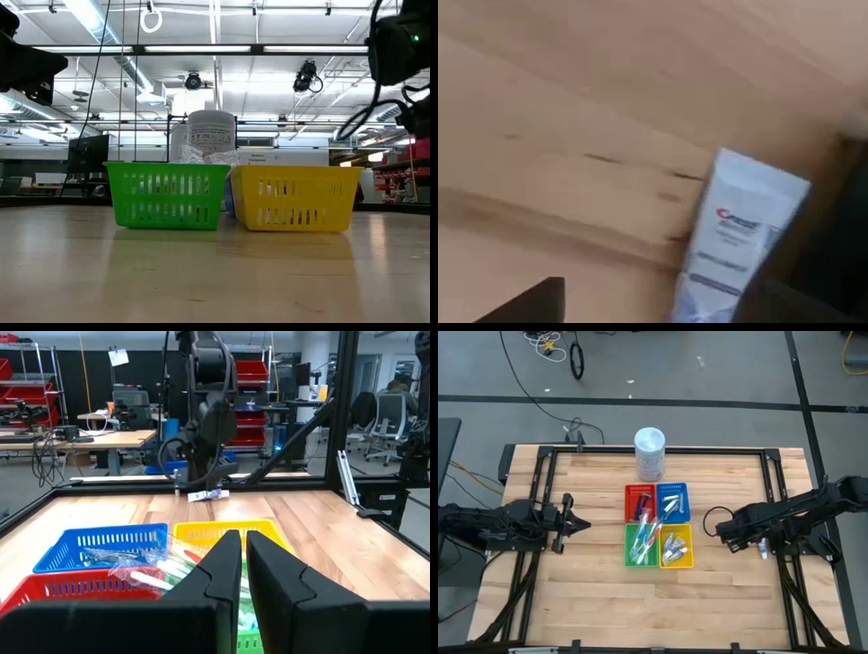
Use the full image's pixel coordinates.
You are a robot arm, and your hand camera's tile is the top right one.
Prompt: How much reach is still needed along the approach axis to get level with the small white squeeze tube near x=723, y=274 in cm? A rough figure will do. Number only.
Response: 5

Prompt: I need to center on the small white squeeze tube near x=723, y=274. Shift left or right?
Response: right

